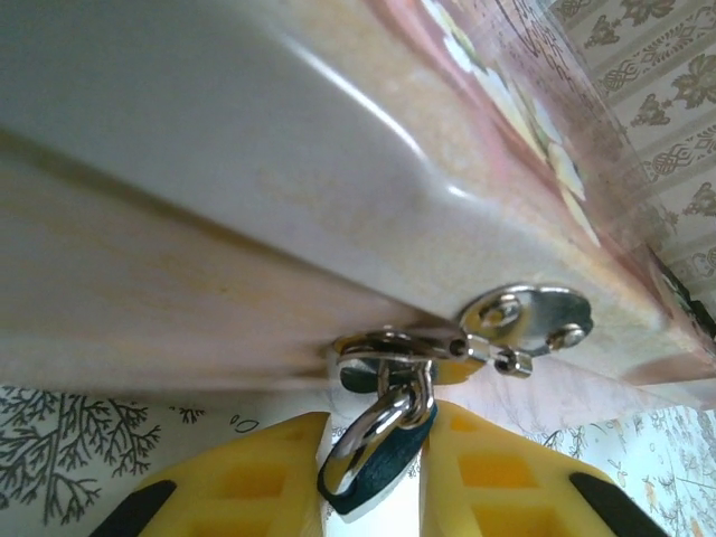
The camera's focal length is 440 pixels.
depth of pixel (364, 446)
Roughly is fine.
From the viewpoint of this photo, pixel (364, 446) is 72 mm away.
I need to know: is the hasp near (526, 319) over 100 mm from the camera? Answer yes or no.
no
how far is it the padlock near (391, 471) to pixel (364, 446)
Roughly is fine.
The real-world distance between the padlock near (391, 471) and pixel (364, 446) is approximately 11 mm.
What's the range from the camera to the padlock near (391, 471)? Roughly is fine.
The estimated depth of the padlock near (391, 471) from the camera is 78 mm.
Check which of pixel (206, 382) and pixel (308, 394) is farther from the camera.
In terms of distance to the camera, between pixel (206, 382) and pixel (308, 394) the larger belongs to pixel (308, 394).
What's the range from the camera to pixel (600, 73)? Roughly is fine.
The distance from the camera to pixel (600, 73) is 629 mm.
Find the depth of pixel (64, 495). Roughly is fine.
Pixel (64, 495) is at a depth of 75 mm.
